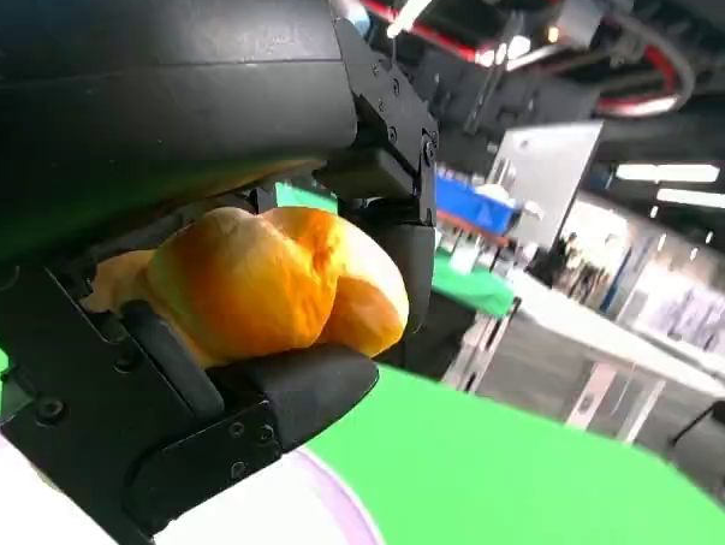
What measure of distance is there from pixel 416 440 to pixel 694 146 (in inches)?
220.01

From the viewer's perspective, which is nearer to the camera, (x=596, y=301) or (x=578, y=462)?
(x=578, y=462)

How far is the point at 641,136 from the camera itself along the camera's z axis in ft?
16.512

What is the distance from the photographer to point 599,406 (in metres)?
1.160

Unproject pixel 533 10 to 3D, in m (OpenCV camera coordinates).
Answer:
(1.796, -2.772, 4.954)

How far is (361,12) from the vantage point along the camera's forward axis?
63.76 inches

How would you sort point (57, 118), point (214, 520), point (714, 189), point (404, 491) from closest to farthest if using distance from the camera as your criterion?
point (57, 118), point (214, 520), point (404, 491), point (714, 189)

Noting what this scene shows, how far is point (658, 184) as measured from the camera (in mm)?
5083

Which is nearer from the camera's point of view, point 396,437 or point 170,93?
point 170,93

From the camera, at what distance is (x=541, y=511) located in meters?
0.360

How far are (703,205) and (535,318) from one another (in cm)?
505.6

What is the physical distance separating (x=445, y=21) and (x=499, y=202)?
523.3 centimetres

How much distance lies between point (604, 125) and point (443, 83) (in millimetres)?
1254

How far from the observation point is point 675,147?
486.4 cm

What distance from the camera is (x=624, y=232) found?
525.4cm

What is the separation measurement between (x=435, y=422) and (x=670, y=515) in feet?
0.793

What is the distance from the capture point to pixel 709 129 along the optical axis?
4556 mm

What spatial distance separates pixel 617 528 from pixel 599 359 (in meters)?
0.804

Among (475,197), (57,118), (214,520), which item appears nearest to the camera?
(57,118)

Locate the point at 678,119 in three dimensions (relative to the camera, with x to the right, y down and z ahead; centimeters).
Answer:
(322.7, -156.6, 477.5)

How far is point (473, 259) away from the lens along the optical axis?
101.5cm

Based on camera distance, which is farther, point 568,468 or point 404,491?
point 568,468

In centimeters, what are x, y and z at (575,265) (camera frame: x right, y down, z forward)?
(247.8, -8.4, 548.8)
